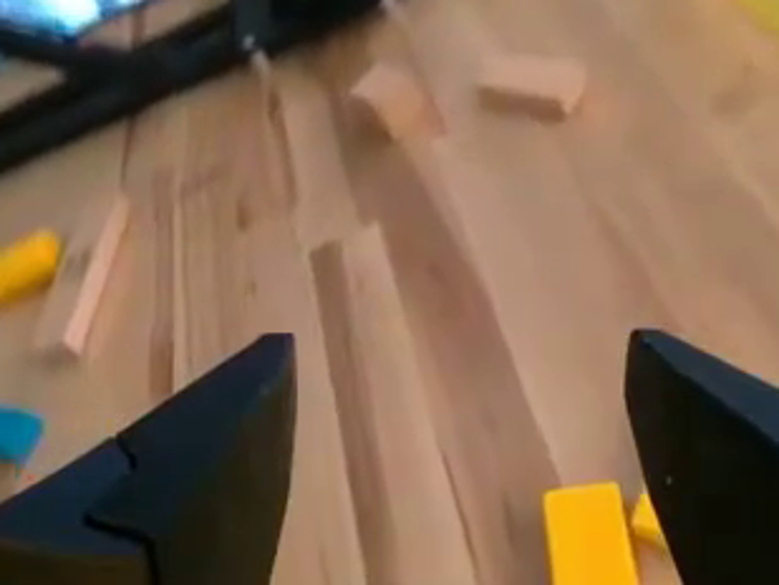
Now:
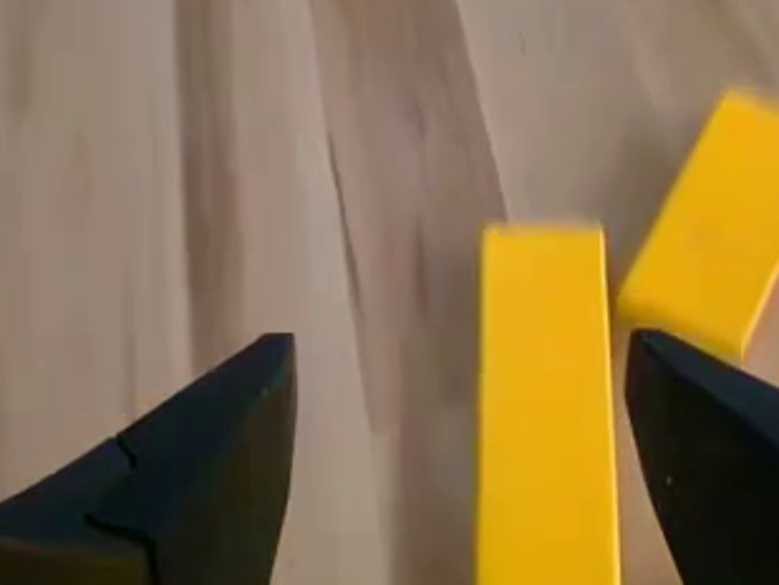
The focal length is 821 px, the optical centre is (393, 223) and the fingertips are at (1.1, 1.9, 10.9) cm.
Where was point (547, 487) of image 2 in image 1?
out of view
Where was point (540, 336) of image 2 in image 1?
[587, 556]
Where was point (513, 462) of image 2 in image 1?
out of view
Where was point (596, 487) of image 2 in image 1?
out of view
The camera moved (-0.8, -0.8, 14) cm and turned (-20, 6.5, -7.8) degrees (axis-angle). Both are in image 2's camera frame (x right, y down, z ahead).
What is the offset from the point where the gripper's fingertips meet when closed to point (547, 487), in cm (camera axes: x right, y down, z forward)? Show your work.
Match in image 1: out of view, so can't triangulate
Estimated depth ≈ 17.1 cm
Right of the camera = (x - centre x) × depth / focal length = (547 - 393) × 17.1 / 821 = 3.2 cm
Down from the camera = (y - centre y) × depth / focal length = (487 - 223) × 17.1 / 821 = 5.5 cm
From the fingertips = (right, down, depth) - fingertips = (3.2, 5.5, 17.1) - (1.1, 1.9, 10.9) = (2.1, 3.6, 6.2) cm
Between the fingers? no
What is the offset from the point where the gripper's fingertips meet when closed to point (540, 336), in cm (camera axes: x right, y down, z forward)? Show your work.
Match in image 1: (587, 556)
Lens distortion: small
Without the rotation = (587, 556) rotated by (20, -6.5, 7.8) degrees = (456, 265)
Parallax in x = 456 - 540 = -84 px
Pixels from centre = 456 - 393 = 63 px
Depth = (focal length × move right - pixels from centre × move ahead) / parallax = (821 × (-0.8) - 63 × 14) / (-84) = (-656.8 - 882) / (-84) = -1538.8 / (-84) = 18.3 cm
Right of the camera = (x - centre x) × depth / focal length = (540 - 393) × 18.3 / 821 = 3.3 cm
Down from the camera = (y - centre y) × depth / focal length = (336 - 223) × 18.3 / 821 = 2.5 cm
From the fingertips = (right, down, depth) - fingertips = (3.3, 2.5, 18.3) - (1.1, 1.9, 10.9) = (2.2, 0.6, 7.4) cm
Between the fingers? no
